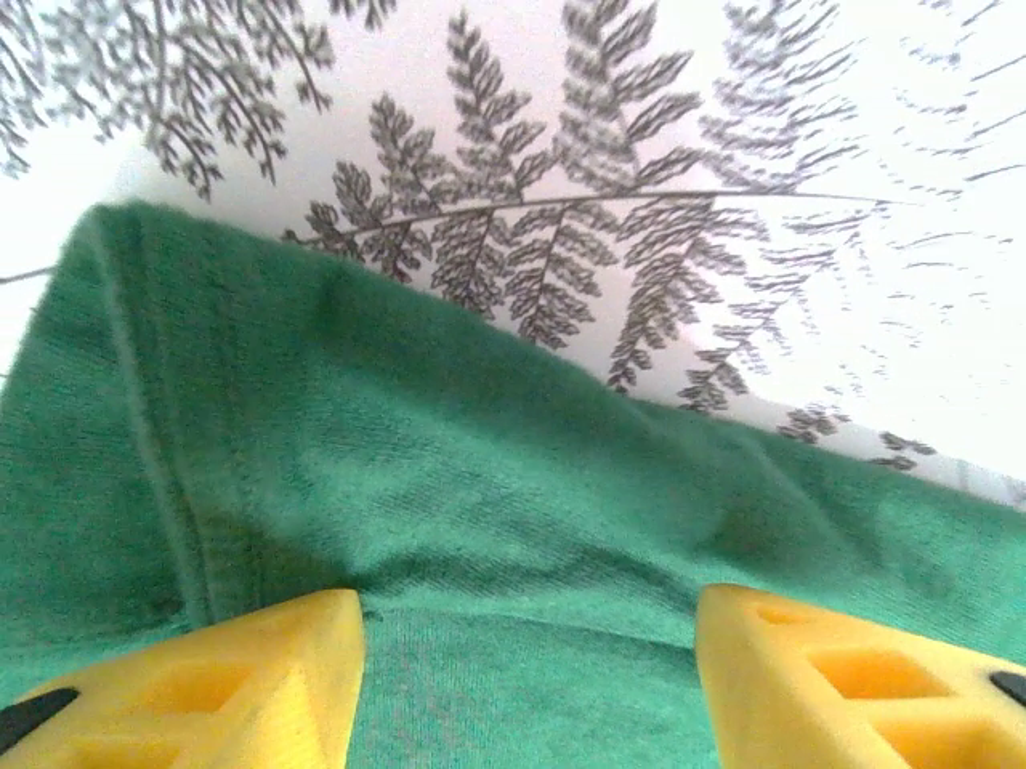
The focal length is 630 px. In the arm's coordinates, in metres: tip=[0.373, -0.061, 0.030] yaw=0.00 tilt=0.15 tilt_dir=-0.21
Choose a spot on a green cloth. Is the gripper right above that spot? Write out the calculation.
Green cloth: at (247, 423)
Spot straight below the gripper: (526, 592)
Error right in the image ~ -0.036 m
Error up in the image ~ 0.032 m
Image right, in the arm's axes = (cos(yaw), sin(yaw)) = (cos(0.00), sin(0.00)) = (1.000, 0.000)
Image up, in the arm's axes = (-sin(yaw), cos(yaw)) = (0.000, 1.000)
Move = error right * image right + error up * image up = -0.036 * (1.000, 0.000) + 0.032 * (0.000, 1.000) = (-0.036, 0.032) m
New position = tip + move = (0.373, -0.061) + (-0.036, 0.032) = (0.337, -0.029) m
Length of the move = sqrt((-0.036)**2 + 0.032**2) = 0.048 m
Lined up (within 0.02 m)? 0.048 >= 0.02, so no
